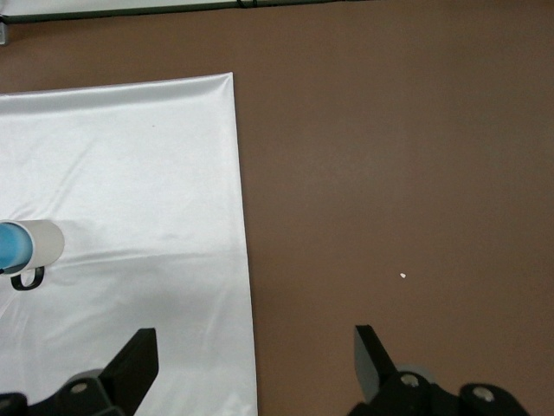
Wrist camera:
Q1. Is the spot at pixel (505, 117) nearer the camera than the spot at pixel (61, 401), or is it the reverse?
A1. the spot at pixel (61, 401)

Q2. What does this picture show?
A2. A robot gripper's black fingers reach over a brown surface partly covered by a white sheet, with a white mug with a blue inside lying at the left edge.

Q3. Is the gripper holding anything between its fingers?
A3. No, there is nothing between the gripper's fingers.

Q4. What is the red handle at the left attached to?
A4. The handle is black, not red, and it's attached to a mug.

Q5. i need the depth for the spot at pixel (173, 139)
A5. around 63.5 cm

